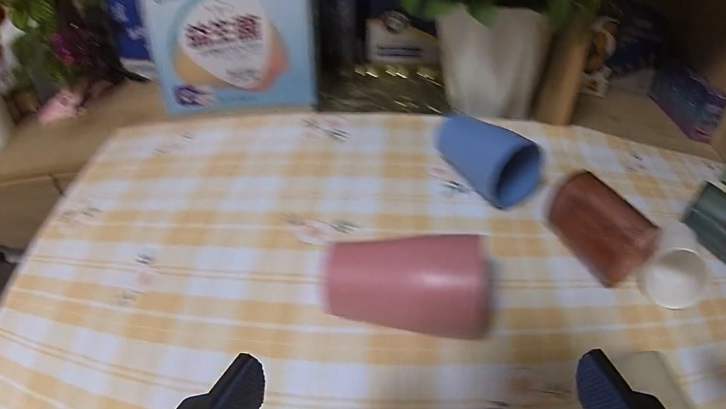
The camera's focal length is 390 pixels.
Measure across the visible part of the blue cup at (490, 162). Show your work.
Real span ≈ 12.2 cm
Edge pixels: (436, 135), (540, 187)
Apparent span = √((540 - 436)² + (187 - 135)²) = 116 px
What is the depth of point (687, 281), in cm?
29.5
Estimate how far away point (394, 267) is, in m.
0.246
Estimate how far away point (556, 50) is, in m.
0.461
